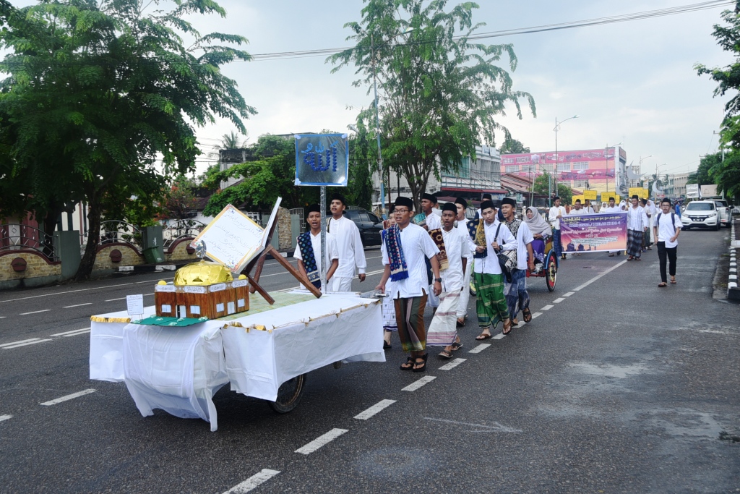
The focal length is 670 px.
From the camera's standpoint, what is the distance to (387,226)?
10031 mm

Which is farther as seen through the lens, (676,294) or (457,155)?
(457,155)

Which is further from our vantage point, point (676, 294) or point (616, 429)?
point (676, 294)

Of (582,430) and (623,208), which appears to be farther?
(623,208)

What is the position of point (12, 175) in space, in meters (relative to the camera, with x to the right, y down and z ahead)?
(-8.81, -1.76, 16.42)

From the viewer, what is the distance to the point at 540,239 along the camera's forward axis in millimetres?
12469

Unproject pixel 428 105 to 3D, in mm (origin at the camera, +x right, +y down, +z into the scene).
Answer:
(2825, -6760, 31969)

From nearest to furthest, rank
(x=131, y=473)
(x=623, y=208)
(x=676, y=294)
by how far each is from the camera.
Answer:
1. (x=131, y=473)
2. (x=676, y=294)
3. (x=623, y=208)

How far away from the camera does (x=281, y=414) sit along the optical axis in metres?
5.25

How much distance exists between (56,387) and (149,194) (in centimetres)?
1506

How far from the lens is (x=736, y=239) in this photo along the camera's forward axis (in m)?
24.8

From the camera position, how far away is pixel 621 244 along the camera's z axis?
793 inches

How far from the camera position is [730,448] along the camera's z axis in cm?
446

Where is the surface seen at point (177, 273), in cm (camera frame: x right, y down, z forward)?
(-145, 20, 500)

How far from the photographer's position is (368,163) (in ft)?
109

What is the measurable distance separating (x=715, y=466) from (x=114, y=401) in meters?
4.65

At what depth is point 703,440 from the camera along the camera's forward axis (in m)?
4.61

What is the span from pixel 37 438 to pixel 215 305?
1.63 metres

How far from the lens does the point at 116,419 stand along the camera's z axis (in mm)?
5246

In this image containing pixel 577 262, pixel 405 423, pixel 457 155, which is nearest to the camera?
pixel 405 423

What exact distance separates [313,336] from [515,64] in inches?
1087

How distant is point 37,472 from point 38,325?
678cm

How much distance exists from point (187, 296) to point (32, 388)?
2644mm
